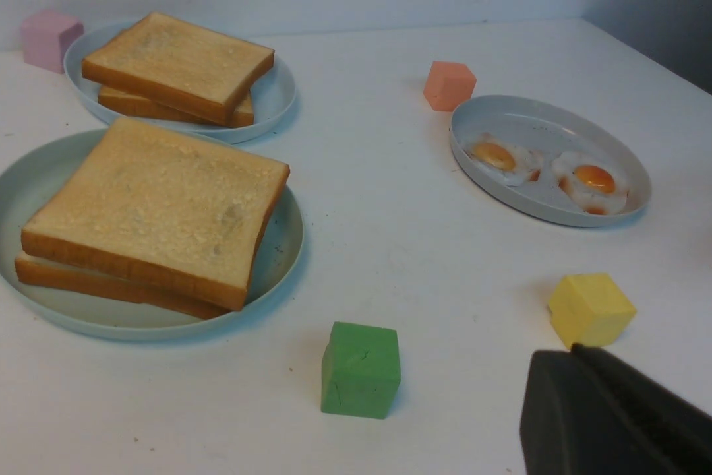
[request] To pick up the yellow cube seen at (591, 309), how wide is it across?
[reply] 0.047 m
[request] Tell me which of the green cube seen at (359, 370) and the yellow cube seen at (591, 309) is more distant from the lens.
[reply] the yellow cube
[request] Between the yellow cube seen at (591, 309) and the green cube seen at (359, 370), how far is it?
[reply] 0.161 m
